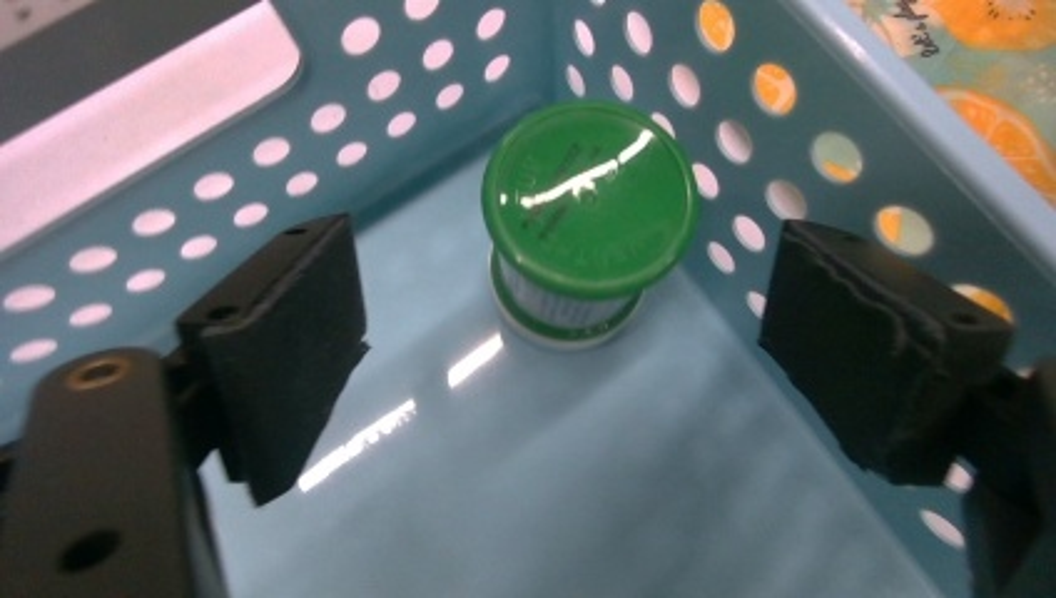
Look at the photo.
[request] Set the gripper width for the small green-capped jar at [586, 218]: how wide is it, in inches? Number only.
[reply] 1.5
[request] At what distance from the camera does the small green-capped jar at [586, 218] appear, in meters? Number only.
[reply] 0.098
